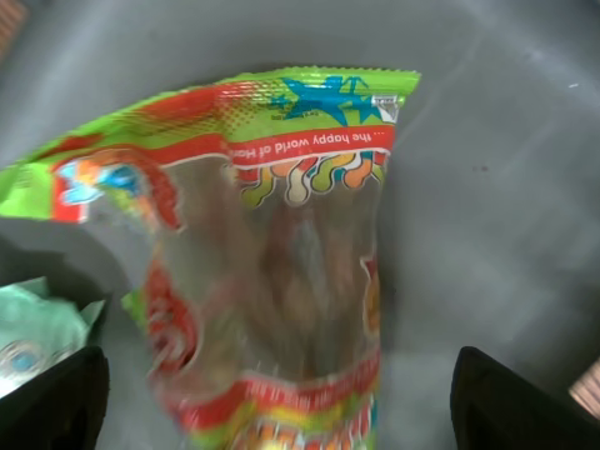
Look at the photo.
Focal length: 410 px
Report the depth value at the point at (410, 298).
16.6 cm

Range to the point at (501, 68)?
15.6 cm

distance from camera to the point at (233, 164)?
13.8 cm

I want to know how far the point at (68, 18) is from the camera.
15.5 cm

the depth at the point at (348, 88)?
14.7 cm

Find the depth of the point at (445, 200).
16.2 cm

Range to the point at (491, 151)?
16.0 cm

